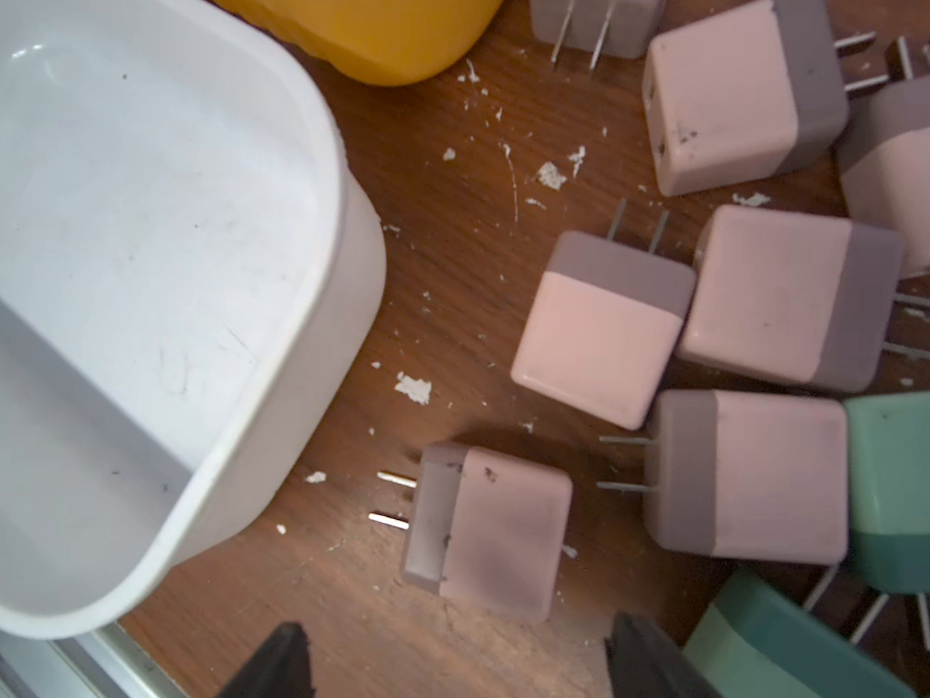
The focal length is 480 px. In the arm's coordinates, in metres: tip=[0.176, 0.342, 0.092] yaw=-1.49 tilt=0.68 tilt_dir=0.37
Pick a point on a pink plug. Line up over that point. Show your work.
Pink plug: at (488, 529)
Going straight down, the gripper lands at: (487, 587)
Error right in the image ≈ 0.001 m
Error up in the image ≈ 0.016 m
Image right, in the arm's axes = (cos(yaw), sin(yaw)) = (cos(-1.49), sin(-1.49)) = (0.081, -0.997)
Image up, in the arm's axes = (-sin(yaw), cos(yaw)) = (0.997, 0.081)
Move = error right * image right + error up * image up = 0.001 * (0.081, -0.997) + 0.016 * (0.997, 0.081) = (0.016, 0.000) m
Goal = tip + move = (0.176, 0.342) + (0.016, 0.000) = (0.192, 0.342) m
Length of the move = sqrt(0.016^2 + 0.000^2) = 0.016 m
Lined up already (within 0.02 m)? 0.016 < 0.02, so yes
